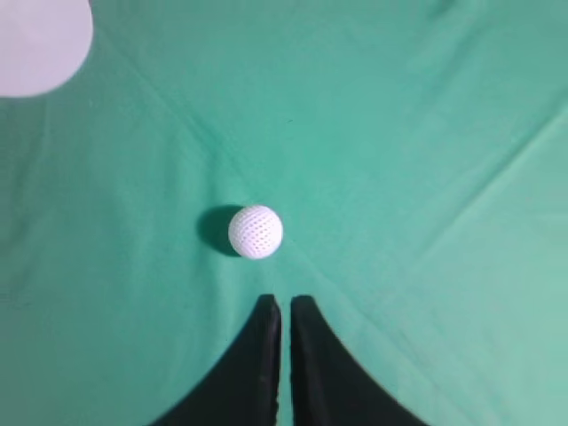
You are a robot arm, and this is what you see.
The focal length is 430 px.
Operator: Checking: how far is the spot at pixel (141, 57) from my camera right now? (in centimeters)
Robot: About 38.6 cm.
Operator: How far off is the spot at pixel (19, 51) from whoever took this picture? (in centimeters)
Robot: It's about 37.4 cm away.
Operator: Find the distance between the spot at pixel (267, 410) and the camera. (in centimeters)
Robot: The depth is 6.6 cm.
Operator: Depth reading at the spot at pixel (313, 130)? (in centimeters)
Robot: Around 38.3 cm.
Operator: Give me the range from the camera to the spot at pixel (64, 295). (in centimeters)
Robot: It's roughly 34.3 cm from the lens.
